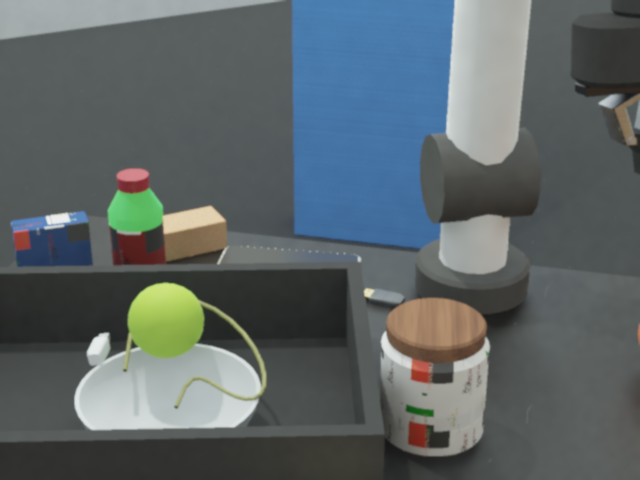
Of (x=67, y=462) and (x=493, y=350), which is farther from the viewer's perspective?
(x=493, y=350)

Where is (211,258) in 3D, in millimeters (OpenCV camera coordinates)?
(-113, 19, 1203)

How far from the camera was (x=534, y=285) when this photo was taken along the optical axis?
1.151 m

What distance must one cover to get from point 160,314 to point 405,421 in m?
0.209

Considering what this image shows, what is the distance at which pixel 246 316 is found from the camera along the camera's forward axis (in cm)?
104.2

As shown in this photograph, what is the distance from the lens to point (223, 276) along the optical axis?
102.3 centimetres

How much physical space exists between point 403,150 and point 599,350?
1.450 metres

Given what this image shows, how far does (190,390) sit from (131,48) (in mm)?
3082

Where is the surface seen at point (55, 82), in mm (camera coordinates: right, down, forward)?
(-821, -489, 3576)

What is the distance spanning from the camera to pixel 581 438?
3.029ft

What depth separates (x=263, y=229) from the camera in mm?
2645

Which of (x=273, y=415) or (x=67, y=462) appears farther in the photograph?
(x=273, y=415)

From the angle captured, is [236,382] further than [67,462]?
Yes

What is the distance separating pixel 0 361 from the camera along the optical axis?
1019 millimetres

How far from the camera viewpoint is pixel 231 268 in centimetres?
102.3

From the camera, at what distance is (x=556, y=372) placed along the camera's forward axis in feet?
3.312
